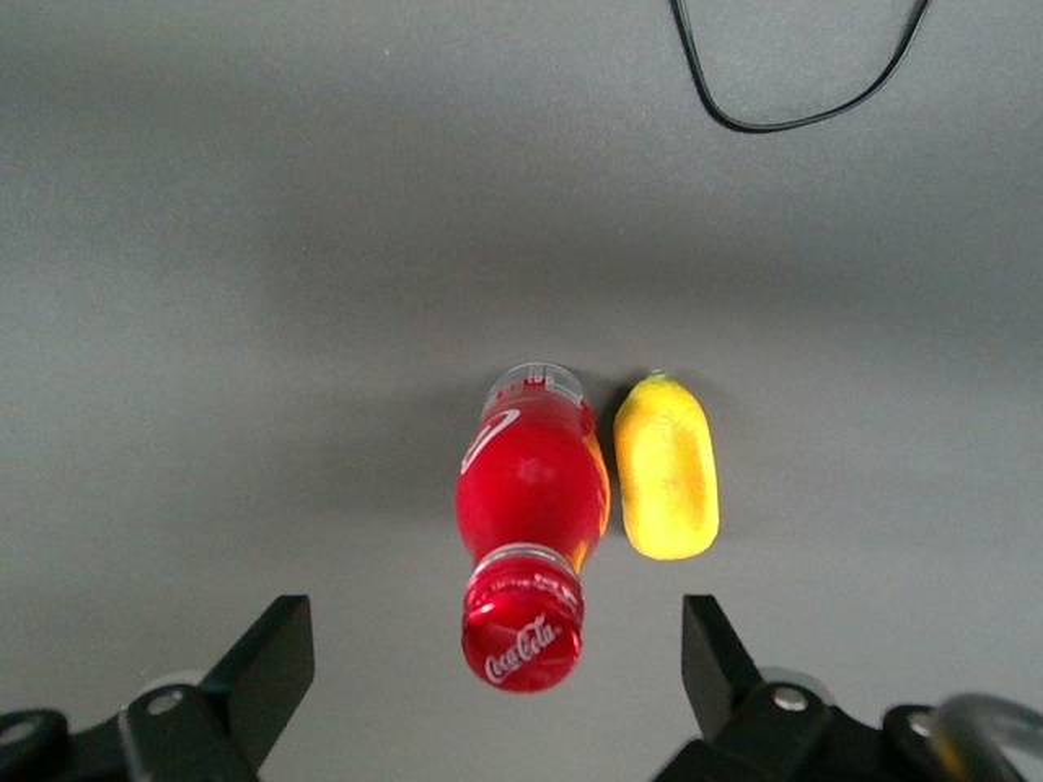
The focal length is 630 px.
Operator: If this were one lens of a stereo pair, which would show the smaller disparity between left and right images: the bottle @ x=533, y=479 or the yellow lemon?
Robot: the yellow lemon
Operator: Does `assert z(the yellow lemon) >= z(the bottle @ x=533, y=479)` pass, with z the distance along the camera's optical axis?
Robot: yes
